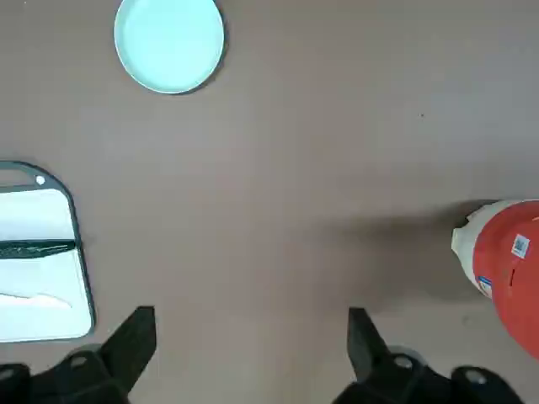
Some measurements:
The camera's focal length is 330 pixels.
Is the gripper currently to the right of the cooker at [505, 262], so that it must move left?
Answer: No.
Suppose you drive the end effector forward by 0.7m. Would you still come up short of the cooker at [505, 262]?
Answer: No.
